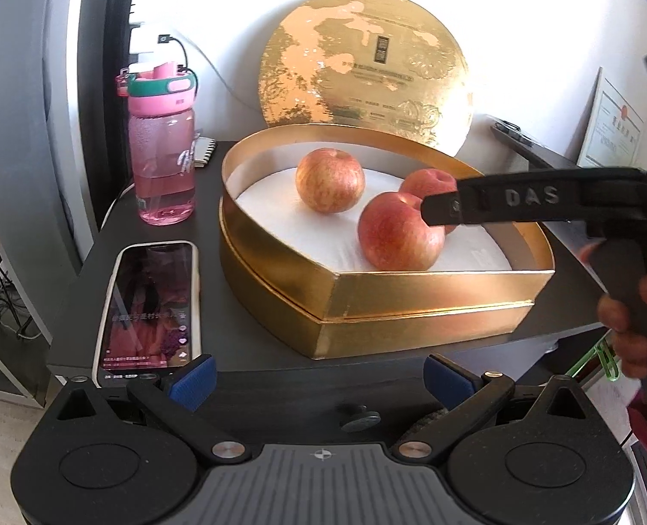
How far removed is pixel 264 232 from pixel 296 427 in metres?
0.20

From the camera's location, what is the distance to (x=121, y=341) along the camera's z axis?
0.638ft

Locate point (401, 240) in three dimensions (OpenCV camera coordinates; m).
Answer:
(0.066, -0.019, 0.262)

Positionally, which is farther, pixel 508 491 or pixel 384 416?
pixel 384 416

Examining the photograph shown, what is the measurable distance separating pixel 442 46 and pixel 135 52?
47.5 centimetres

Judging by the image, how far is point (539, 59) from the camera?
0.50 m

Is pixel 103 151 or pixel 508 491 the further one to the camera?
pixel 103 151

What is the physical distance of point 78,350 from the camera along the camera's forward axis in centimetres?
18.5

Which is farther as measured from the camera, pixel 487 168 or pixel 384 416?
pixel 487 168

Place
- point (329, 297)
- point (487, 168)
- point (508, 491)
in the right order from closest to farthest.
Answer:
point (508, 491), point (329, 297), point (487, 168)

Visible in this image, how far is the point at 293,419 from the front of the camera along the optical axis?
0.27m

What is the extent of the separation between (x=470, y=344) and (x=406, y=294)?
117mm

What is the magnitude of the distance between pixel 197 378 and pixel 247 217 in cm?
12.6

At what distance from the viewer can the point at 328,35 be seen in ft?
1.31

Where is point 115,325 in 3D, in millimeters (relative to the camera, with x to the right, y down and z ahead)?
(-159, 46, 203)

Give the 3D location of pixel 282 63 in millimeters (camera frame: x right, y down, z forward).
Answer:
(-62, -304, 414)

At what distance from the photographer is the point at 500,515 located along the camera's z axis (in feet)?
0.11

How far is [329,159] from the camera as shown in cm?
32.7

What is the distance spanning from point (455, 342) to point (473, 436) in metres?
0.23

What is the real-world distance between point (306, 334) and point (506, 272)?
0.16m

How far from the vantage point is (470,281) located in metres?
0.21

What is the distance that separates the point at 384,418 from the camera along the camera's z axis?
0.32 m

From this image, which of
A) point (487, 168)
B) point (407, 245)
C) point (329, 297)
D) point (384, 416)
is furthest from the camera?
point (487, 168)
